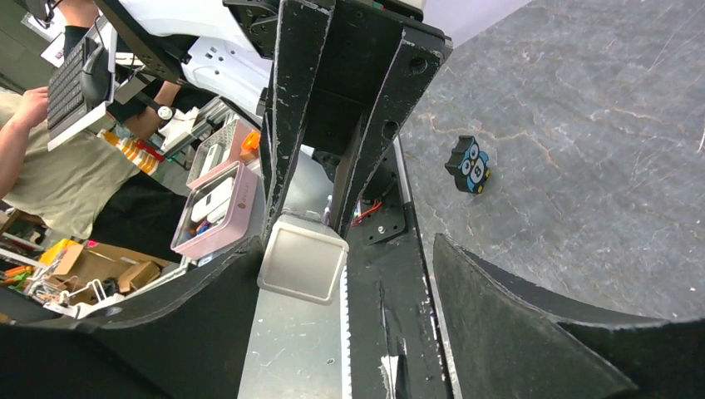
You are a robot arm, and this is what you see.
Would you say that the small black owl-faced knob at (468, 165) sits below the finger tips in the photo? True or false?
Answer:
False.
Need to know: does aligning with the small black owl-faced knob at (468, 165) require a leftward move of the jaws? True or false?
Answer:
False
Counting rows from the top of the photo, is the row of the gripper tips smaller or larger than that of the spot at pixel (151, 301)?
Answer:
Smaller.
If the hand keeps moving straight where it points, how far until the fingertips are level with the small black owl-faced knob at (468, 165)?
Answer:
22.3 centimetres forward.
